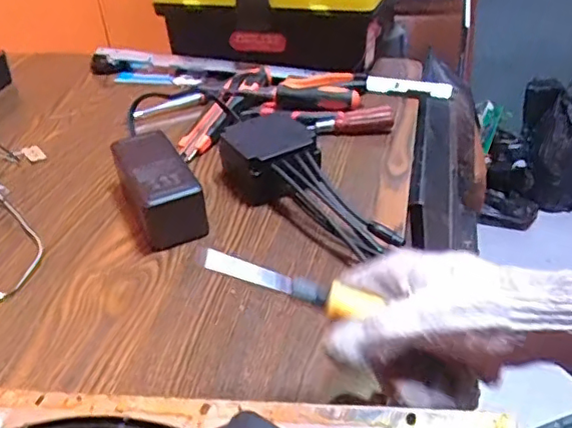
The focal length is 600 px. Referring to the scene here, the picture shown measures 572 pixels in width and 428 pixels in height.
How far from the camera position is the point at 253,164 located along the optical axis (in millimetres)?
539

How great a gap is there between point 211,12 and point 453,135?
1.269 ft

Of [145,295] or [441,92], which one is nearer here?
[145,295]

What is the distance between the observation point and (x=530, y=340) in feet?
1.031

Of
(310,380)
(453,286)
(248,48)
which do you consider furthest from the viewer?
(248,48)

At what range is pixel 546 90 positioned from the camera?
156.9cm

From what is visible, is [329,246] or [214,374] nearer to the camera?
[214,374]

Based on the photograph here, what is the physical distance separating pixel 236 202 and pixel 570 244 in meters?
1.482

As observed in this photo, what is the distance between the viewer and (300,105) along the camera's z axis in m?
0.682

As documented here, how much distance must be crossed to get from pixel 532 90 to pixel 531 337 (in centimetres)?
147.0

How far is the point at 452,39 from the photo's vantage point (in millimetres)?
1393

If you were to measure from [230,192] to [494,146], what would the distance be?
58.47 inches

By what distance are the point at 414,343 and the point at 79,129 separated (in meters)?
0.537

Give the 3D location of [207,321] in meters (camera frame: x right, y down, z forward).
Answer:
(-0.057, 0.079, 0.439)

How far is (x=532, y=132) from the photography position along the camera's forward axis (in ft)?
5.623

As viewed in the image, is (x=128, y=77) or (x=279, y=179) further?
(x=128, y=77)

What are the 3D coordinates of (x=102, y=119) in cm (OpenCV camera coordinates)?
(-22.3, -11.5, 72.6)

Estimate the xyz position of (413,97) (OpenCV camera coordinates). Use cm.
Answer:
(15.2, -14.0, 71.8)

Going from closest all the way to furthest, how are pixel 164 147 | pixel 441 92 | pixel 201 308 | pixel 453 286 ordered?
1. pixel 453 286
2. pixel 201 308
3. pixel 164 147
4. pixel 441 92

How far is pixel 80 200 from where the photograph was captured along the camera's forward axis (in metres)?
0.581

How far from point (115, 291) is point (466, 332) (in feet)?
0.919

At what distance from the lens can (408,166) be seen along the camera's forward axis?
1.964 ft

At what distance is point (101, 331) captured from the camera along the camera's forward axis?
0.438 metres
